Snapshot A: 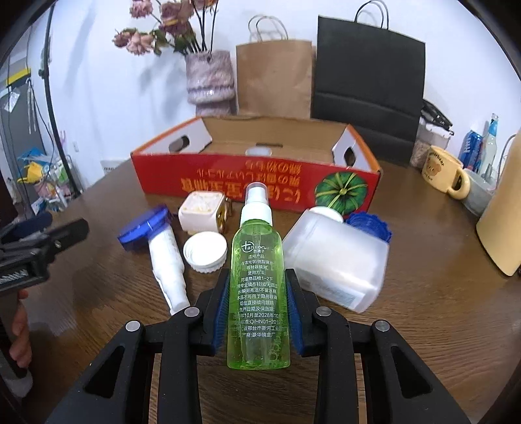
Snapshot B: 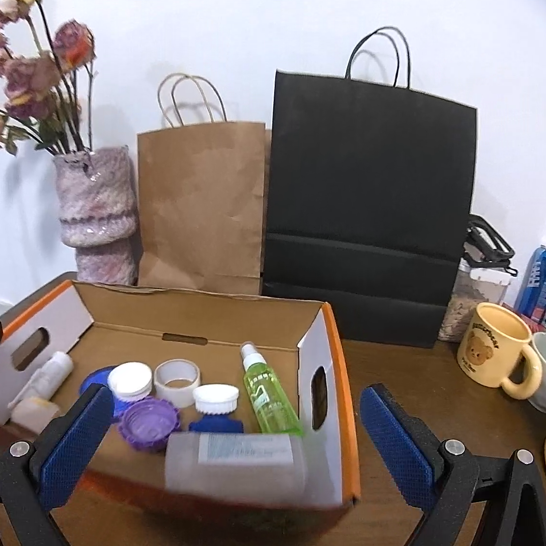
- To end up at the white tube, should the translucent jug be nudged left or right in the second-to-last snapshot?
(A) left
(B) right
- (A)
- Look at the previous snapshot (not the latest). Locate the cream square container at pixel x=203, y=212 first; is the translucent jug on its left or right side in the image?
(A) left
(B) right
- (B)
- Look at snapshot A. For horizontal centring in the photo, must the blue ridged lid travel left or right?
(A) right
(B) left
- (B)
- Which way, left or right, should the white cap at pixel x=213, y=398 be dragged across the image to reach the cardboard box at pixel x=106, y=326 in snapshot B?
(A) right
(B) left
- (B)
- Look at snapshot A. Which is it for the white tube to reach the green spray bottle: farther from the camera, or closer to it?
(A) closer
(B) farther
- (A)
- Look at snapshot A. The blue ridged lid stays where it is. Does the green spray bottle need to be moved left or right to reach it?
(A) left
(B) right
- (B)
